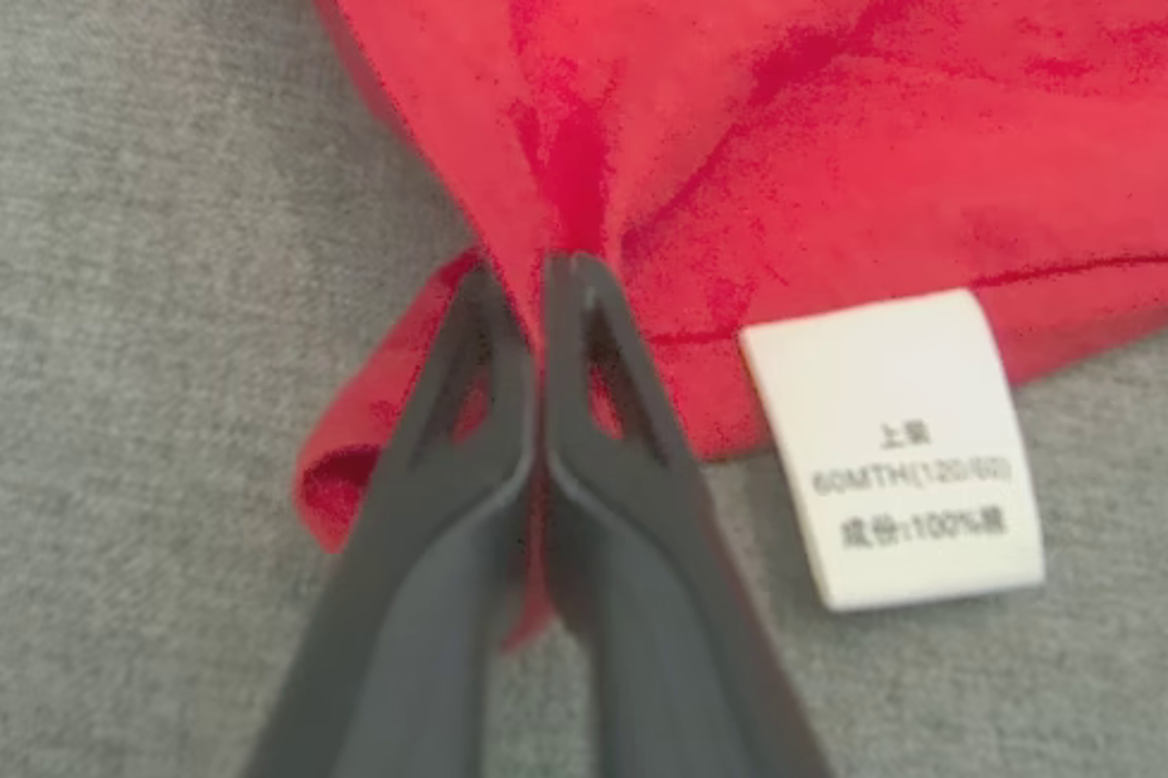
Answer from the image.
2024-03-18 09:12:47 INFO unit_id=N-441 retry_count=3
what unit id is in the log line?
N-441

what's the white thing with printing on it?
it's a clothing tag attached to the red fabric.

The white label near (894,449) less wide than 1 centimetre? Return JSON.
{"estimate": false}

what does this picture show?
it shows a dark gripper pinching some red cloth with a white tag on it, over a grey surface.

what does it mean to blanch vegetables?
boil them briefly, then cool them in ice water

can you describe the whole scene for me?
a dark two-fingered gripper is pinching a piece of red fabric that's lying on a grey, woven-looking surface. a white tag with printed chinese text sticks out from the edge of the fabric on the right. the fabric is bunched up where the fingers close on it.

